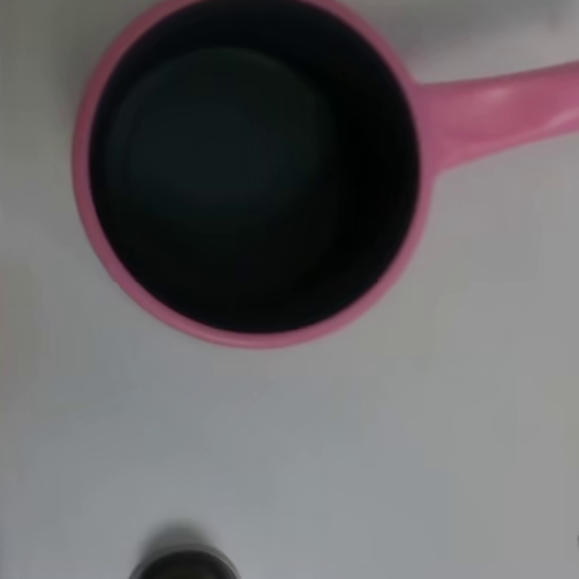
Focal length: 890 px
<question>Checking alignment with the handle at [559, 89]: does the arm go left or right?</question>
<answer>Should be right.</answer>
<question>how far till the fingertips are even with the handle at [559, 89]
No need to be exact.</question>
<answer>Around 11 cm to go.</answer>
